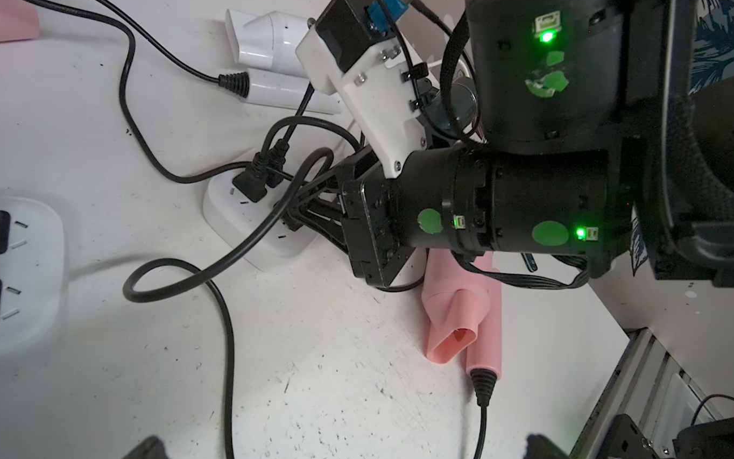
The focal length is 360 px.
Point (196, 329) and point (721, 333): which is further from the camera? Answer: point (721, 333)
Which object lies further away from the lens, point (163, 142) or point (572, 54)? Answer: point (163, 142)
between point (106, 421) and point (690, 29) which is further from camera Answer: point (106, 421)
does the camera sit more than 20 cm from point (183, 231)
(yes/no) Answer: yes
